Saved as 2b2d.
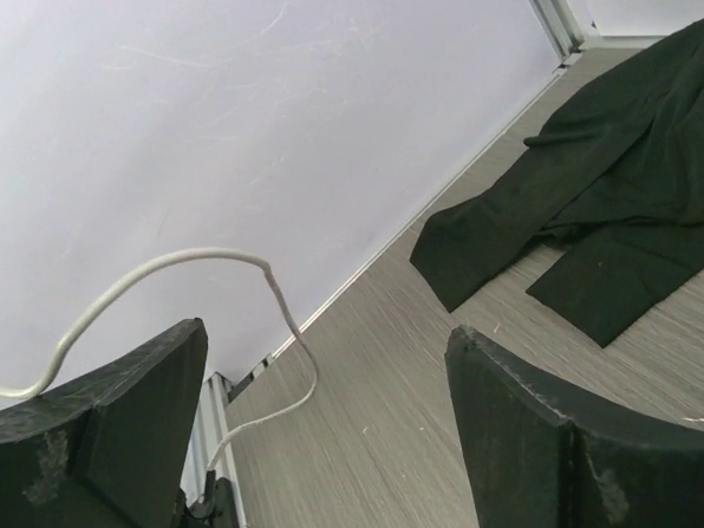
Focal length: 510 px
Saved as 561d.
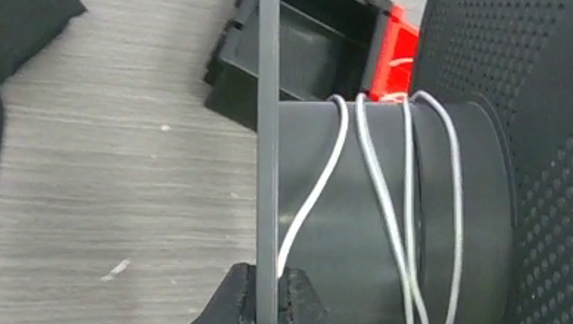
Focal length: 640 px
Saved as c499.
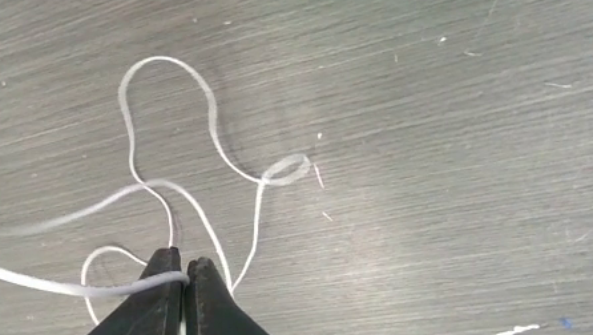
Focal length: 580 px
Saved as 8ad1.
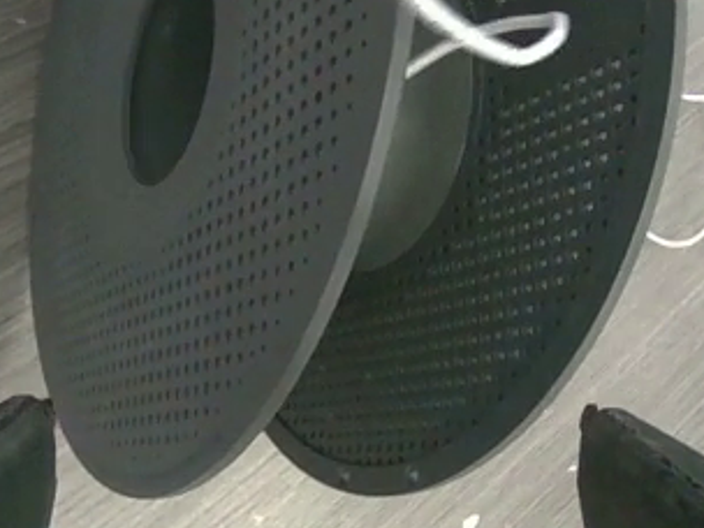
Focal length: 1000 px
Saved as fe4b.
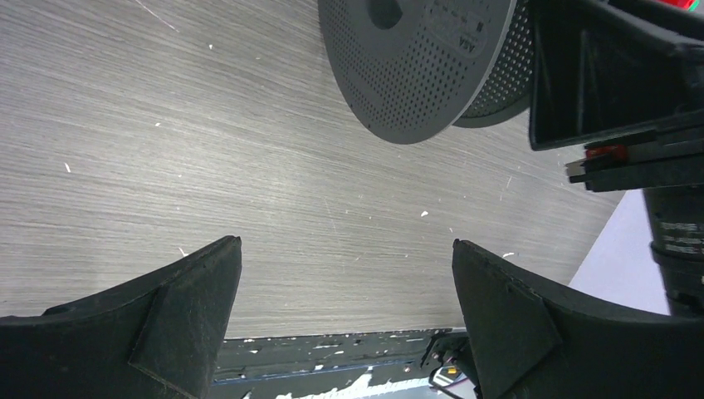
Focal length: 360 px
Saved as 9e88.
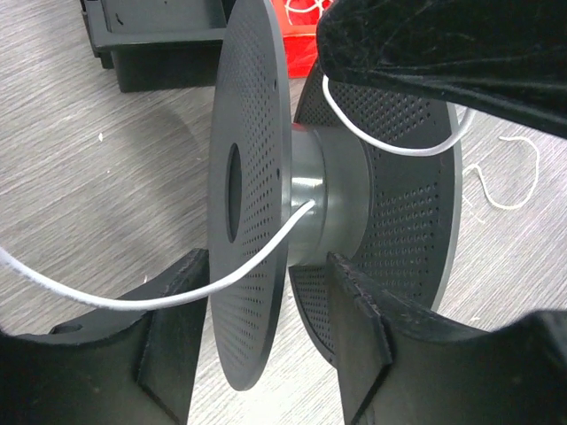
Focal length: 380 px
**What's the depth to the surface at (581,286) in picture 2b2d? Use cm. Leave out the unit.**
44.5

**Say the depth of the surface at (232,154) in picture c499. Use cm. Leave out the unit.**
37.7

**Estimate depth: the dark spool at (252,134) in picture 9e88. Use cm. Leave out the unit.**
15.9

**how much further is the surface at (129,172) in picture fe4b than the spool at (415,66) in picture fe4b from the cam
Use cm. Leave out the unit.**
7.6

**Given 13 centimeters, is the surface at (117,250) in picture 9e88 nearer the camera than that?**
nope

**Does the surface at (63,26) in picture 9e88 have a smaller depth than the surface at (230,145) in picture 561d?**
yep

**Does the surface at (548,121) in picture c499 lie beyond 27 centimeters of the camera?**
yep

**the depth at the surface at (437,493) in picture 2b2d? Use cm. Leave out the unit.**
42.2

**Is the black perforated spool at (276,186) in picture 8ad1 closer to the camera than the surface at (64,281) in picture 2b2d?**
yep

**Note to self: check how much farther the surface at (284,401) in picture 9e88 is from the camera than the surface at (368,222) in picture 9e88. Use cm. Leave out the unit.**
9.8

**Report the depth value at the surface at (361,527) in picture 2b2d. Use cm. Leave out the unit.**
44.7

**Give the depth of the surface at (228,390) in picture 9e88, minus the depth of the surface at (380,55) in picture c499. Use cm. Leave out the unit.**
-7.4

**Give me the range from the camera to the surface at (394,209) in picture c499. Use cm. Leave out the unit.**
36.7

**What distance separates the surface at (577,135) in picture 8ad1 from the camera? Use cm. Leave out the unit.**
21.7

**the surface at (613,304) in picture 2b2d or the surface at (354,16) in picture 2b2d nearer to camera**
surface at (613,304) in picture 2b2d

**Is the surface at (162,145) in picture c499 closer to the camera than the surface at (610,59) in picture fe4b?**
nope

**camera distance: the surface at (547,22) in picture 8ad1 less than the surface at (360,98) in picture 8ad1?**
nope

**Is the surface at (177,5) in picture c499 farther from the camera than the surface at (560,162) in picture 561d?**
yep

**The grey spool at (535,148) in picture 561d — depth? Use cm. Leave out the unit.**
15.5

